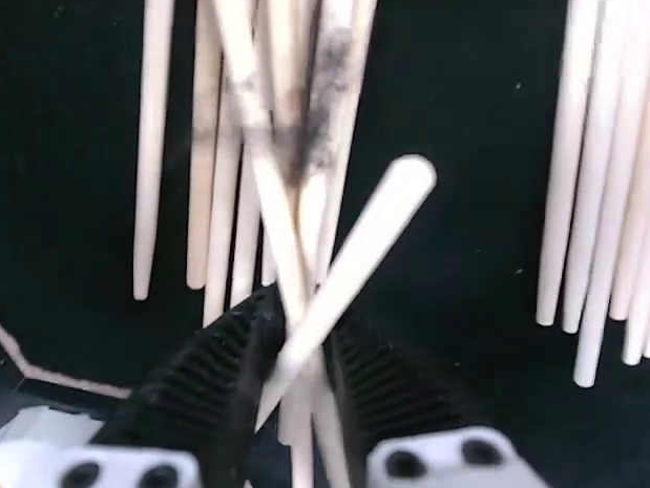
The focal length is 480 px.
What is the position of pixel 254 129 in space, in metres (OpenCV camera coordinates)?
(-0.017, -0.027, 0.112)

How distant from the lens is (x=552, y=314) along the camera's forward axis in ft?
0.453

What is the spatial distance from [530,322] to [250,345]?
3.31 inches

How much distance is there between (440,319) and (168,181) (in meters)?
0.087

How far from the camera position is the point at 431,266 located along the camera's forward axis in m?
0.134

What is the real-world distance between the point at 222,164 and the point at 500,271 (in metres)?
0.081

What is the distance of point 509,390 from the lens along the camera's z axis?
155mm

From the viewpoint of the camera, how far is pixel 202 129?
0.384 ft

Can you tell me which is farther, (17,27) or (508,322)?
(508,322)

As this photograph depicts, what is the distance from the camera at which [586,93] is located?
0.358 feet

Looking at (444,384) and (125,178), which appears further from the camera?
(125,178)

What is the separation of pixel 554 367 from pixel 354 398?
8.5 cm

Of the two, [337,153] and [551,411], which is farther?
[551,411]

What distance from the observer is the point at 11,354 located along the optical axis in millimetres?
155

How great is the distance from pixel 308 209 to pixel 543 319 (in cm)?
7.6

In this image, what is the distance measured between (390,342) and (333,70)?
63 mm

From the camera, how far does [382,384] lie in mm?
98

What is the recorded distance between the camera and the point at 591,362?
145 millimetres

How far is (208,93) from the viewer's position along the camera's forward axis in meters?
0.113

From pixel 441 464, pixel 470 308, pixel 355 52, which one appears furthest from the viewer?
pixel 470 308

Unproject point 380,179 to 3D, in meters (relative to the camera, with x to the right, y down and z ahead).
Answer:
(0.014, -0.016, 0.121)

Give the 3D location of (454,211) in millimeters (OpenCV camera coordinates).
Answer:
(34, -9, 125)

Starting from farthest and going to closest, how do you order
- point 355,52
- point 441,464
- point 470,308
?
point 470,308 → point 355,52 → point 441,464
